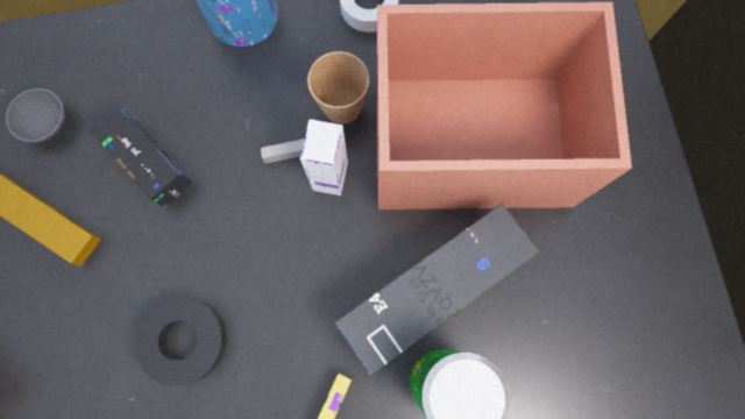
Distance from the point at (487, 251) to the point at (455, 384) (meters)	0.12 m
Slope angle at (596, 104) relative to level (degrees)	90 deg
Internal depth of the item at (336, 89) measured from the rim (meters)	0.05 m
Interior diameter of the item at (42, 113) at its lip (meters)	0.05 m
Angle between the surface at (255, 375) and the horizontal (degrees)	0 deg
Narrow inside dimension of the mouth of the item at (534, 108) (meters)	0.11 m
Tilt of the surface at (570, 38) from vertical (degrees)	0 deg
